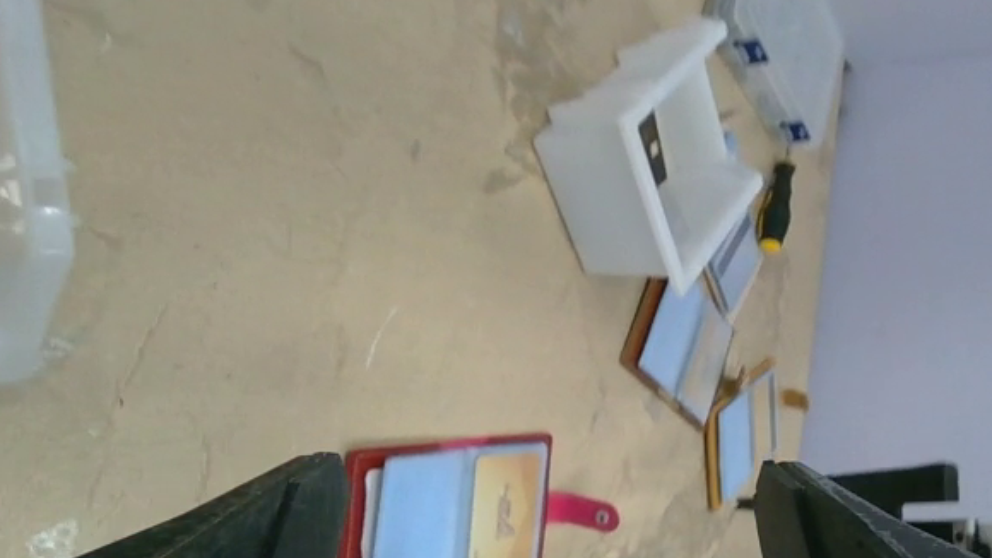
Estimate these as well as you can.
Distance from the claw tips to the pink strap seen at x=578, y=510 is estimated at 38 centimetres.
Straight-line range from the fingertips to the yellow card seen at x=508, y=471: 31 centimetres.
